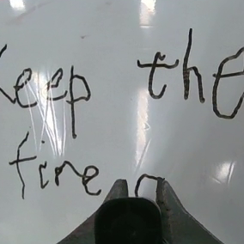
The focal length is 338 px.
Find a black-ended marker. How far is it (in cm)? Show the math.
Location: (130, 231)
Endpoints: (94, 234), (162, 234)
Size in the image = 162 - 94 = 68 px
Actual size: about 1.6 cm
Distance = focal length * actual size / size in the image = 338 * 1.6 / 68 = 8.0 cm
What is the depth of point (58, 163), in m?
0.236
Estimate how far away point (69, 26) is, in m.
0.205
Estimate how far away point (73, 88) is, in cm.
21.6
